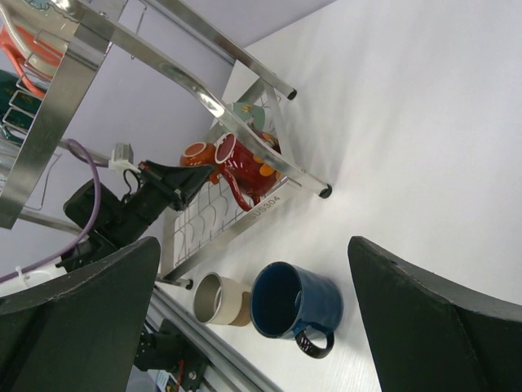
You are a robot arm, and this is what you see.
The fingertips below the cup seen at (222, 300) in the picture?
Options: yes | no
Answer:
no
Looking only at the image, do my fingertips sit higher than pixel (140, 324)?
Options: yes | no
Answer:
yes
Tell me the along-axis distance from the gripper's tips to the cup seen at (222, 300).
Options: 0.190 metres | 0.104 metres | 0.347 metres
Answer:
0.104 metres
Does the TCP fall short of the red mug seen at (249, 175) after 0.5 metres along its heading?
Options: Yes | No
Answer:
No
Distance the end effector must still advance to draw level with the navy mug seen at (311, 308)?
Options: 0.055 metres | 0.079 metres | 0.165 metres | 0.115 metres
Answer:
0.055 metres
